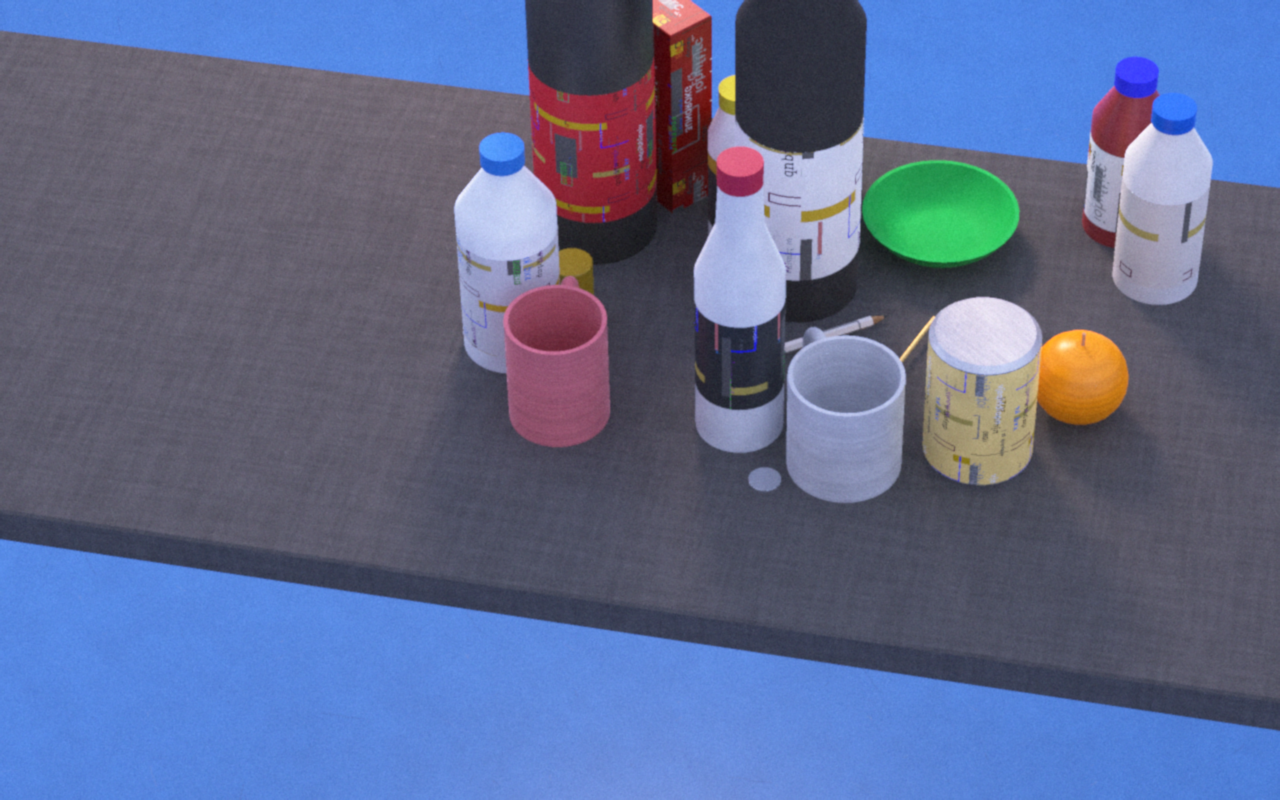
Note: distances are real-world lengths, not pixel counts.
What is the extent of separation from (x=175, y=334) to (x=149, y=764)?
630mm

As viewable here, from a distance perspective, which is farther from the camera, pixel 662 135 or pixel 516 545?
pixel 662 135

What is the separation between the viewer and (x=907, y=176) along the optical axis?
8.034 feet

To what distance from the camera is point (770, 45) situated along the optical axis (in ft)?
7.250

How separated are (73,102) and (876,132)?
1.140 metres

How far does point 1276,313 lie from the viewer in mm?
2366

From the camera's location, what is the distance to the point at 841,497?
2.236m

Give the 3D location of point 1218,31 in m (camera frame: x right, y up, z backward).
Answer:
(0.618, 0.394, -3.590)

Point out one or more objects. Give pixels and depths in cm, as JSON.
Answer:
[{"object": "coin", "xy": [764, 479], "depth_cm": 225.3}, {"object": "bottle", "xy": [739, 315], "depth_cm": 218.8}]

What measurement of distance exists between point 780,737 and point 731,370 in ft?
2.419

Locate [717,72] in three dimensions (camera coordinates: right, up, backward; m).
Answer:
(0.082, 0.347, -3.555)

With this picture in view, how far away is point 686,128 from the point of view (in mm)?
2409

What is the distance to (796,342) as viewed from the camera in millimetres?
2343

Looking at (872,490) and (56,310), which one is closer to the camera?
(872,490)

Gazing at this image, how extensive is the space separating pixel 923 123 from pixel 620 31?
1.248 meters

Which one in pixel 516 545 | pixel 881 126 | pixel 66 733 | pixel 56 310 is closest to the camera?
pixel 516 545

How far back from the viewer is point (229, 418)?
230.8 cm

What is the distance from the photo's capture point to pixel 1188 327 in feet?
7.733
